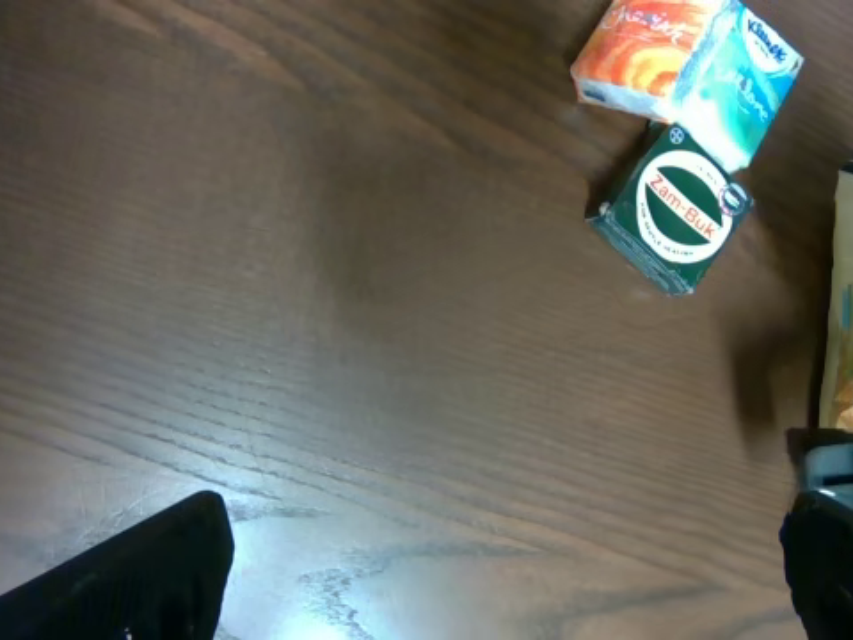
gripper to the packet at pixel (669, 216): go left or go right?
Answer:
Right
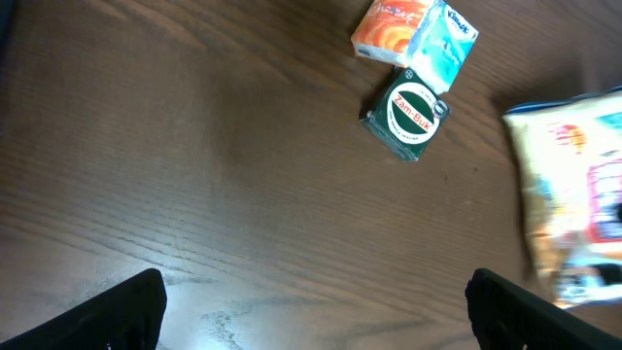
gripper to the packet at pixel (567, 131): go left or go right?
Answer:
Right
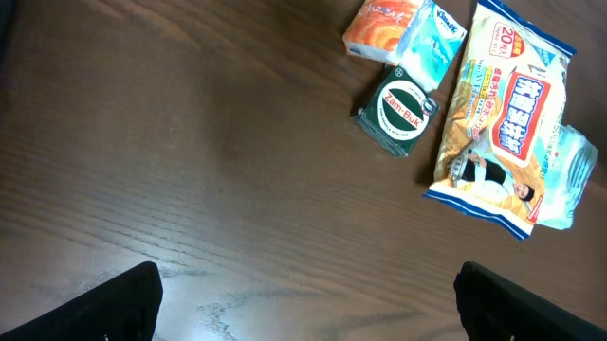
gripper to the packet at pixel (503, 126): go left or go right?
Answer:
Right
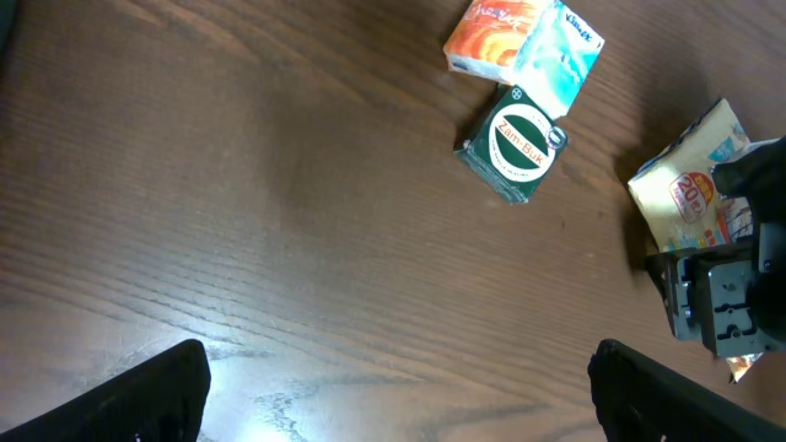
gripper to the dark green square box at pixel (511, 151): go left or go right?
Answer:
Right
